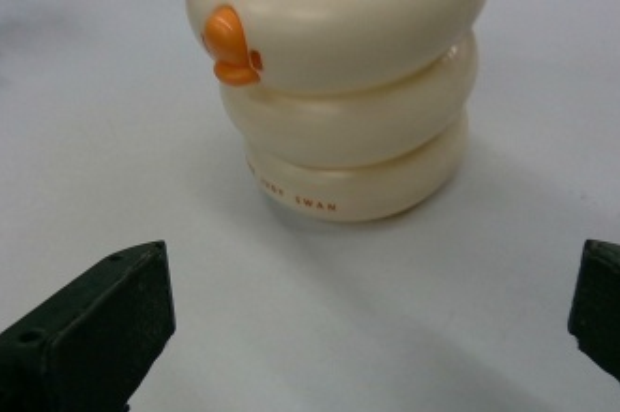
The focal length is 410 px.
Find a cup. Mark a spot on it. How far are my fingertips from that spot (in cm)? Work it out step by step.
Where the fingertips would meet: pixel (365, 248), depth ≈ 11.2 cm
Cup: pixel (349, 113), depth ≈ 13.1 cm
Ahead = object depth − fingertip depth = 13.1 − 11.2 = 1.9 cm
Right of the fingertips ≈ -0.4 cm
Down from the fingertips ≈ -4.2 cm
Total distance = √(ahead² + right² + down²) = √(1.9² + (-0.4)² + (-4.2)²) = 4.6 cm
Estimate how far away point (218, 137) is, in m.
0.230
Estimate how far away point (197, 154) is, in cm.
22.4
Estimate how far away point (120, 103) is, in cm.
26.6
